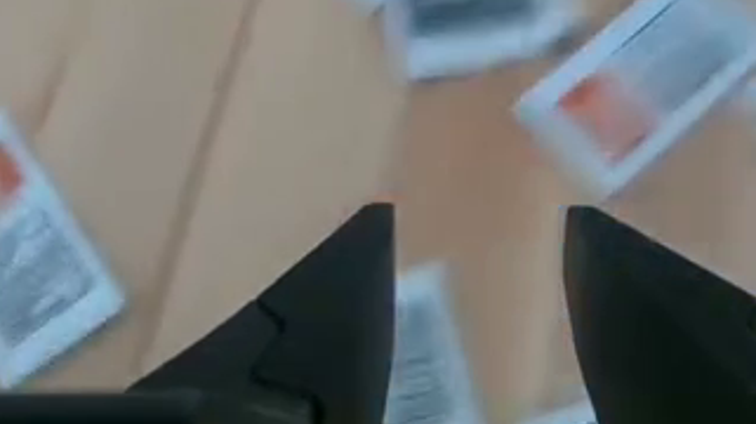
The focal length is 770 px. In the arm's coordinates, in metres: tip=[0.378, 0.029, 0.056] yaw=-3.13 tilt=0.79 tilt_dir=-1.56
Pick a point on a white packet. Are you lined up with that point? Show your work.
White packet: at (12, 255)
Going straight down, the gripper lands at: (452, 316)
Gap right in the picture: about -0.103 m
Gap up in the picture: about 0.013 m
Picture right, in the arm's axes = (cos(yaw), sin(yaw)) = (cos(-3.13), sin(-3.13)) = (-1.000, -0.012)
Picture up, in the arm's axes = (-sin(yaw), cos(yaw)) = (0.012, -1.000)
Move = gap right * picture right + gap up * picture up = -0.103 * (-1.000, -0.012) + 0.013 * (0.012, -1.000) = (0.103, -0.012) m
Target = tip + move = (0.378, 0.029) + (0.103, -0.012) = (0.481, 0.017) m
Distance to move = sqrt(0.103^2 + (-0.012)^2) = 0.104 m
Lined up (within 0.02 m)? 0.104 >= 0.02, so no
